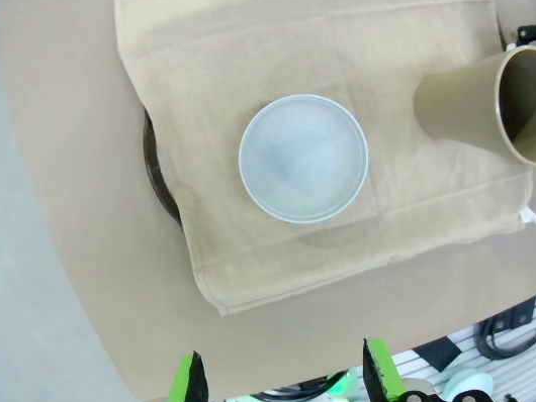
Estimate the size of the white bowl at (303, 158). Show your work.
True span: about 12.3 cm
Edge pixels: (303, 94), (303, 223)
Span in the image = 223 - 94 = 129 px
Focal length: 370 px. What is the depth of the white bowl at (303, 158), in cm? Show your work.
Distance from the camera = focal length * true span / span in the image = 370 * 12.3 / 129 = 35.3 cm
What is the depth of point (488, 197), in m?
0.395
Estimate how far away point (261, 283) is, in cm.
39.1
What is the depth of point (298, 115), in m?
0.335
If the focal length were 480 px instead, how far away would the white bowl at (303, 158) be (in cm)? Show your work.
Distance from the camera = focal length * true span / span in the image = 480 * 12.3 / 129 = 45.8 cm
